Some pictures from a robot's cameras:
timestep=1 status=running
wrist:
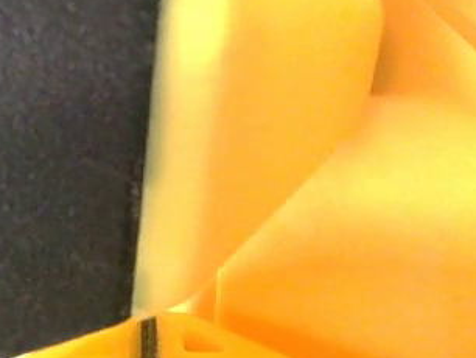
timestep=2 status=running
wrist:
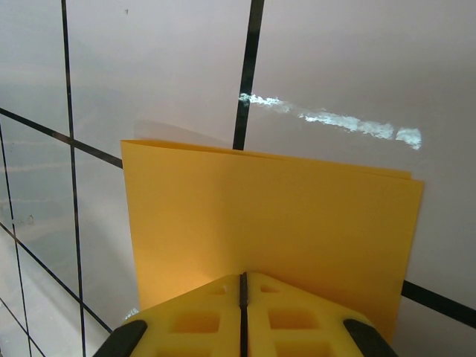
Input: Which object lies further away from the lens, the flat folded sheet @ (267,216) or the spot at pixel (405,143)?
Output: the flat folded sheet @ (267,216)
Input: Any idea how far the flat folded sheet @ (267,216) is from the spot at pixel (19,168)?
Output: 19.0 centimeters
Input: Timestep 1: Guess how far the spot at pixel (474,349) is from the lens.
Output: 8.3 centimeters
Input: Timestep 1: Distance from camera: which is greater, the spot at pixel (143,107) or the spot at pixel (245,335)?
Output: the spot at pixel (245,335)
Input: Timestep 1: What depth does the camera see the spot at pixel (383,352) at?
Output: 8.8 centimeters
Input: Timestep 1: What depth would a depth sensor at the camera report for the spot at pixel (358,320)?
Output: 8.9 centimeters
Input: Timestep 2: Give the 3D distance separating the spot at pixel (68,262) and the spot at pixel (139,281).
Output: 7.4 centimeters
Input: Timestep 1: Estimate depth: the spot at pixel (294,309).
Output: 9.3 centimeters
